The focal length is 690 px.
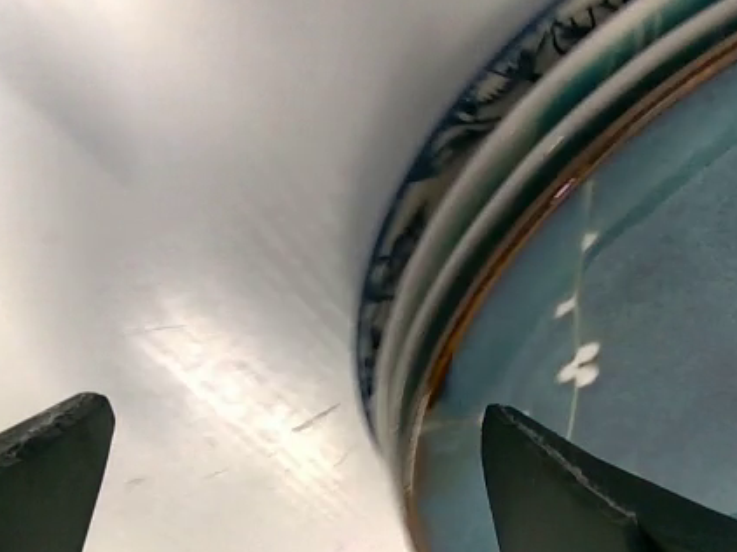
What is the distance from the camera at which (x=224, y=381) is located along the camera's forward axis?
20.7 centimetres

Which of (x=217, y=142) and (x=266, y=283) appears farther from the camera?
(x=266, y=283)

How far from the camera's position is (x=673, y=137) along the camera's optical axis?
14.6 cm

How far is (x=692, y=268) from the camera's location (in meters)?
0.168

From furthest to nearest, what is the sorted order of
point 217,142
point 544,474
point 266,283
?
point 266,283 > point 217,142 > point 544,474

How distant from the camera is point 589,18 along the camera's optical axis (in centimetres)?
15.1

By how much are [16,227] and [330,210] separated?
8.1 centimetres

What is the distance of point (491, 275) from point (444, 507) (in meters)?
0.066

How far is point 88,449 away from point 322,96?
0.319 ft

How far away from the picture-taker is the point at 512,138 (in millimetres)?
149

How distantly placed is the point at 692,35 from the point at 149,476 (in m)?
0.194

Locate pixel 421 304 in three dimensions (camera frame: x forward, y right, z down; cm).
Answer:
(16.0, 1.2, 0.7)

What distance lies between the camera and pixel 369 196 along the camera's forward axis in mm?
185

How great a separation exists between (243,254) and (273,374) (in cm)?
4.3

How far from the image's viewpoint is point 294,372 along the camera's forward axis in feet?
0.690

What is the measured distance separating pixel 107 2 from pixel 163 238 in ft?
0.188

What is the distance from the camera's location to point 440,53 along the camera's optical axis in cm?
17.0

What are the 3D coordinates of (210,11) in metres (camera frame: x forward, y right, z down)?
(0.154, -0.035, -0.058)

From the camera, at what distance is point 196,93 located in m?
0.163

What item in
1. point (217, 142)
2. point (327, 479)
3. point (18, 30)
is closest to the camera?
point (18, 30)

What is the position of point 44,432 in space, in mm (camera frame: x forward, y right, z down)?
(114, -57, 27)

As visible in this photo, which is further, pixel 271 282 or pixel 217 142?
pixel 271 282
